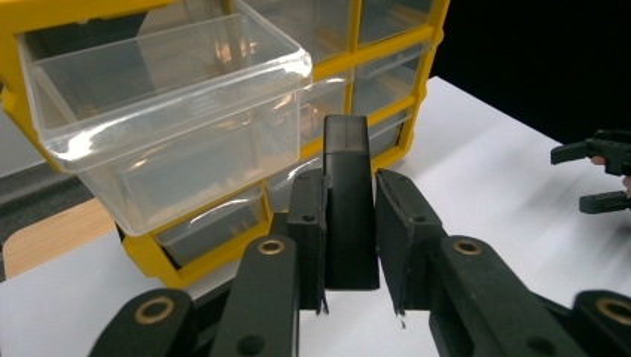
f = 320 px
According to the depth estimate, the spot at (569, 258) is 411mm from the camera.
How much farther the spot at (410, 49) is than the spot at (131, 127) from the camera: 240mm.
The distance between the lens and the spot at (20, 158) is 1205mm.
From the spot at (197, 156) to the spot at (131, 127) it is 50mm.
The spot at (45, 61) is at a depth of 156mm.
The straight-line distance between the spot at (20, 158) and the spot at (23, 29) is 1430mm.
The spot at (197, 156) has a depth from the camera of 174mm.
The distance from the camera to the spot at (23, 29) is 157mm.
